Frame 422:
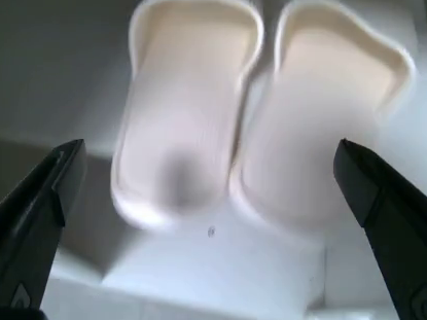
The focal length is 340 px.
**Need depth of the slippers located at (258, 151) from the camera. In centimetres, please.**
21.4

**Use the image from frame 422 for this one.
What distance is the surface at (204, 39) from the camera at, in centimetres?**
22.2

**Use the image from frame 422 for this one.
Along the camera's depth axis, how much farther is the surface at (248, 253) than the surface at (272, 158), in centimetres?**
20.6

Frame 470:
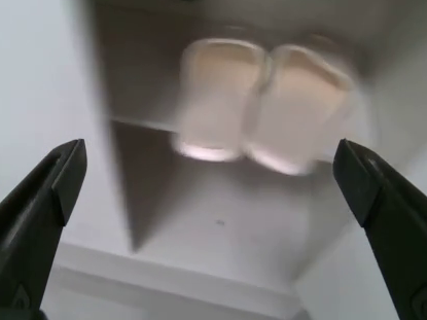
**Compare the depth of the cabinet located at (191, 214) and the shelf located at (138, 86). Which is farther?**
cabinet

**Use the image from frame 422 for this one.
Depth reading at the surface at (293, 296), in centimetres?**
40.1

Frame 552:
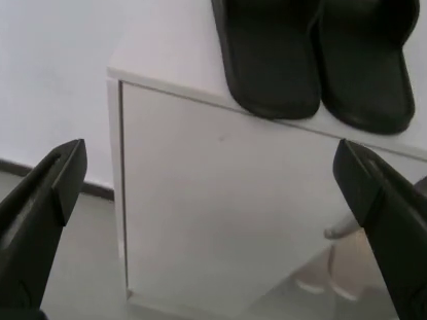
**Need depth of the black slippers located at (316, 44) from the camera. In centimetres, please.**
31.0

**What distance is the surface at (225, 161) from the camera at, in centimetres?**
32.2

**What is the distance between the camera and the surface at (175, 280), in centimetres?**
65.8

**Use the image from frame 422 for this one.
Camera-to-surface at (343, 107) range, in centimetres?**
23.2

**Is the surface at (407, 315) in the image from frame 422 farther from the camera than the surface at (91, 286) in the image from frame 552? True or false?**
false

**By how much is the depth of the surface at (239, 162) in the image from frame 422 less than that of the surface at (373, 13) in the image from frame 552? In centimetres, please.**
13.4

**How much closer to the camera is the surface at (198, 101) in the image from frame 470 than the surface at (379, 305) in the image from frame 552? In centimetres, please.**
31.9

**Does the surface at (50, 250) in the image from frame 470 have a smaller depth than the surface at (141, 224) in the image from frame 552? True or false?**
true

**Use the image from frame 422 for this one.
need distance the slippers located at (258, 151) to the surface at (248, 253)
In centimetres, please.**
23.9

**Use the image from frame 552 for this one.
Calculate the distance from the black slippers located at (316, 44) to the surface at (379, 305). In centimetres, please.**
60.1

